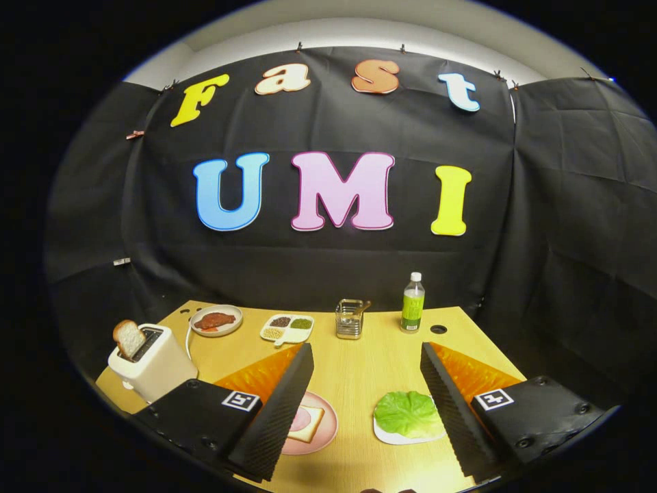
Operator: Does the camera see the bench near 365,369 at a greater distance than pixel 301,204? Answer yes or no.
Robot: no
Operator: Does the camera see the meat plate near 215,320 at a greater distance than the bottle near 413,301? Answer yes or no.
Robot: yes
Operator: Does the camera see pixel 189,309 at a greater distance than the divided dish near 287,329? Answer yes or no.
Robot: yes
